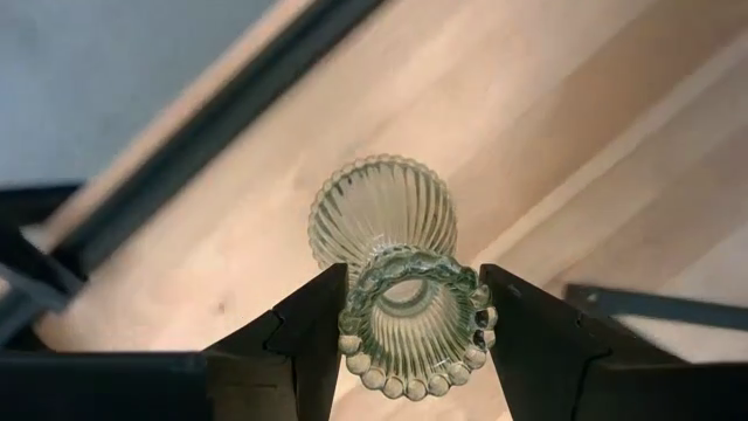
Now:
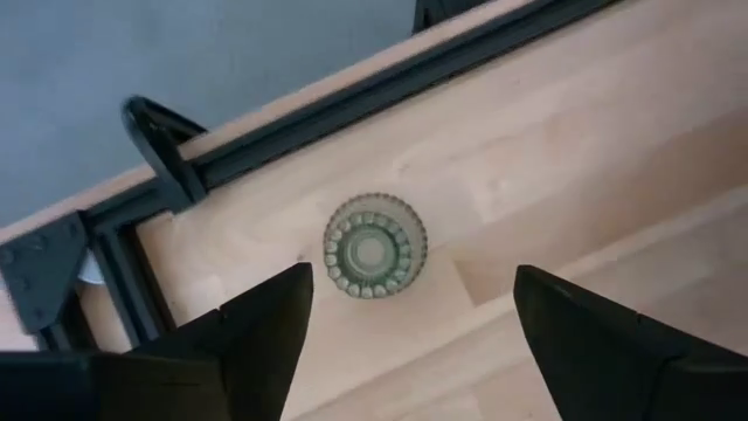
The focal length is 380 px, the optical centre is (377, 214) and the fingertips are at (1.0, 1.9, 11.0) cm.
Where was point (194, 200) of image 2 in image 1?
[71, 292]
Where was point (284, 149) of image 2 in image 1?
[164, 196]
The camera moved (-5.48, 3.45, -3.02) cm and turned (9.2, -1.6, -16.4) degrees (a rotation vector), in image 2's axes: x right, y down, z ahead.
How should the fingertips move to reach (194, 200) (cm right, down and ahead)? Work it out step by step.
Same point in image 1: (71, 292)
Lens distortion: small
Without the rotation = (71, 292) rotated by (-9.2, 1.6, 16.4) degrees = (62, 264)
Parallax in x = 62 − 194 = -132 px
Pixels from centre = 62 − 377 = -315 px
Depth = (focal length × move right − pixels from centre × move ahead) ÷ parallax = (380 × (-5.48) − (-315) × (-3.02)) ÷ (-132) = (-2082.4 − 951.3) ÷ (-132) = -3033.7 ÷ (-132) = 23.0 cm
Right of the camera = (x − centre x) × depth ÷ focal length = (194 − 377) × 23.0 ÷ 380 = -11.1 cm
Down from the camera = (y − centre y) × depth ÷ focal length = (200 − 214) × 23.0 ÷ 380 = -0.8 cm
Offset = (right, down, depth) − fingertips = (-11.1, -0.8, 23.0) − (1.0, 1.9, 11.0) = (-12.1, -2.7, 12.0) cm
Between the fingers? no
